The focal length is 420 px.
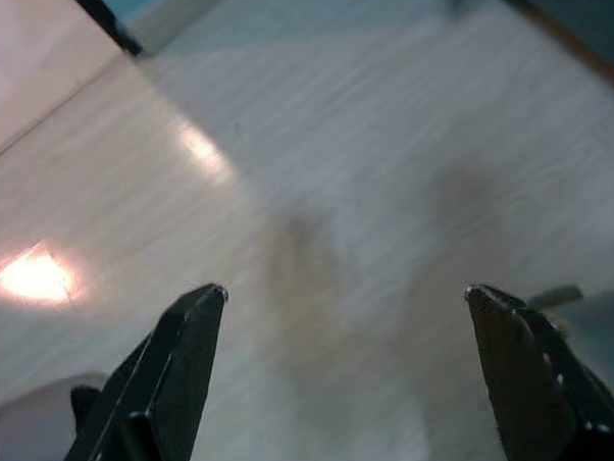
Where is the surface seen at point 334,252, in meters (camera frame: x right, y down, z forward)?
(0.037, 0.030, 0.561)

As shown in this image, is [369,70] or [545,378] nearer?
[545,378]

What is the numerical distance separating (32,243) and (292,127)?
0.474m

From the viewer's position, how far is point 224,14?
797mm

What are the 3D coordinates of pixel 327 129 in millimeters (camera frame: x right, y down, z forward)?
(32, -153, 624)

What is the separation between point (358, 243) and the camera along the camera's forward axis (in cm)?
55.6

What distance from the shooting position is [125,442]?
6.4 centimetres

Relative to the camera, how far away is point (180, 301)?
0.318ft

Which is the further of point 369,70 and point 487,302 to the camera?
point 369,70

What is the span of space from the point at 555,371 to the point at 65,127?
921 mm

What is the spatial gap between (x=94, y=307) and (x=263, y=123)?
383mm

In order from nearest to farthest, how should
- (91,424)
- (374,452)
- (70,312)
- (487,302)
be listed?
(91,424) < (487,302) < (374,452) < (70,312)

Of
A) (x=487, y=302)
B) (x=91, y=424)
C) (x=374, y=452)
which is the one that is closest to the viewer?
(x=91, y=424)

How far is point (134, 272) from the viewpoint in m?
0.633

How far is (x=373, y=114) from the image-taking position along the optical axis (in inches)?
24.05

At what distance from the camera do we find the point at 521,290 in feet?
1.603

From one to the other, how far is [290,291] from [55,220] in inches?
17.68

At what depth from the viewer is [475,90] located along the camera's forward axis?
1.897 feet

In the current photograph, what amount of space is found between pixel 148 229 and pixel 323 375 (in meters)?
0.356

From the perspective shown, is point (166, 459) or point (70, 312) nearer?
point (166, 459)

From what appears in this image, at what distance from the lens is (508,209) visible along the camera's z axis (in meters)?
0.520

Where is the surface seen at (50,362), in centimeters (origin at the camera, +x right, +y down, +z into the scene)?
(-38.1, 19.7, 62.0)

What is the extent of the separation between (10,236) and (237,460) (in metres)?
0.535
